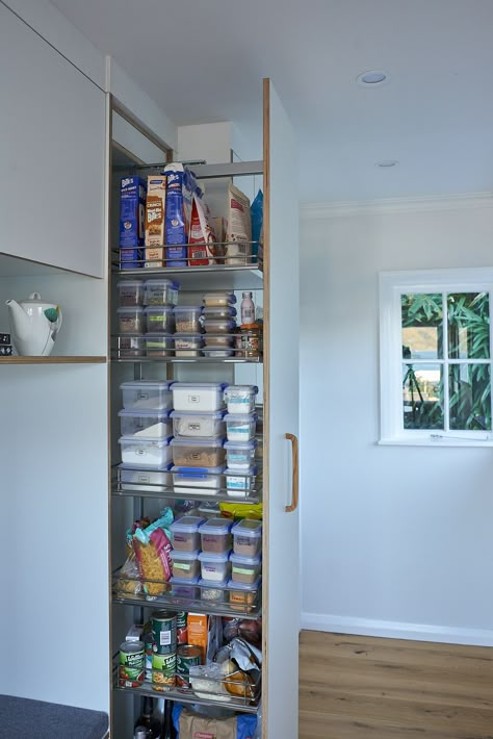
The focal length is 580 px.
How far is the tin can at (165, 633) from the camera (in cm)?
183.8
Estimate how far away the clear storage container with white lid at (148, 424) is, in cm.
183.8
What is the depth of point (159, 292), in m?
1.891
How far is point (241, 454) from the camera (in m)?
1.757
